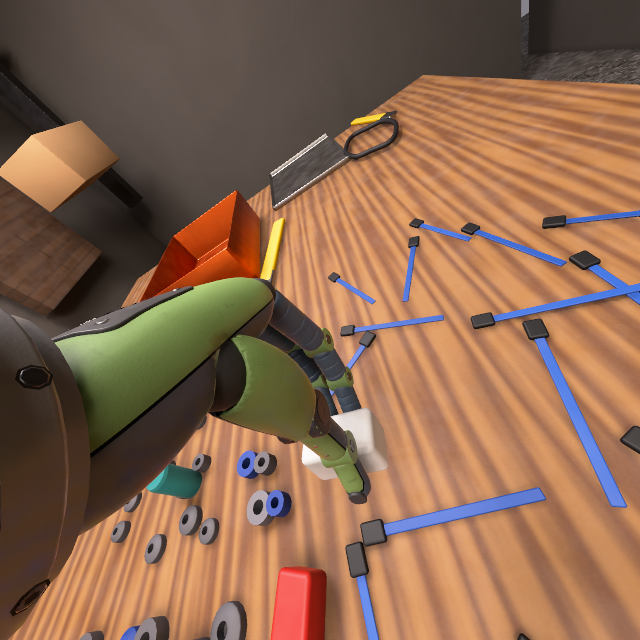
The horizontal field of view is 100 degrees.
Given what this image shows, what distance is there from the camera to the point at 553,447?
0.25m

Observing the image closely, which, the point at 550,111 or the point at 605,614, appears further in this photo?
the point at 550,111

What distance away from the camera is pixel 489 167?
0.54 metres

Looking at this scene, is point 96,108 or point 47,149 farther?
point 96,108

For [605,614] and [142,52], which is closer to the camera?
[605,614]

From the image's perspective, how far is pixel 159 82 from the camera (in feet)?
5.66

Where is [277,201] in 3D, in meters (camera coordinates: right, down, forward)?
(-0.169, -0.472, 1.063)

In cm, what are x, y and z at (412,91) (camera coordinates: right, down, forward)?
(35.9, -88.7, 103.6)

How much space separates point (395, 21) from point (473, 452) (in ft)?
8.29

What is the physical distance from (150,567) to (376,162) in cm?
104.3

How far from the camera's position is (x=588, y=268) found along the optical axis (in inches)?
12.99

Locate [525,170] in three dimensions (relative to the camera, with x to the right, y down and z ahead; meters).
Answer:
(0.374, -0.272, 0.486)

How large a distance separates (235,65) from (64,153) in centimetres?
118.3

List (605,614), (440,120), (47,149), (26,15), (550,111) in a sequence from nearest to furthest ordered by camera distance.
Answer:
(605,614) → (550,111) → (440,120) → (47,149) → (26,15)

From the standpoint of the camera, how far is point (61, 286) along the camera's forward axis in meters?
1.37

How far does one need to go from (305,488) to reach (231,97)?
7.765ft

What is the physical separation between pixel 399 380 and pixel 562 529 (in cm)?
19.7

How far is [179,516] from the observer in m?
0.42

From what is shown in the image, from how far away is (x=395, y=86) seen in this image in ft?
6.36

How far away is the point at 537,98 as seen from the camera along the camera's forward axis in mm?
597

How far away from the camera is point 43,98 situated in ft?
5.54

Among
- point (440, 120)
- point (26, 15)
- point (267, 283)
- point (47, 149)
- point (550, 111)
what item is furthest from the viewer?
point (26, 15)

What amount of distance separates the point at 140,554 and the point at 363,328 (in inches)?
19.68
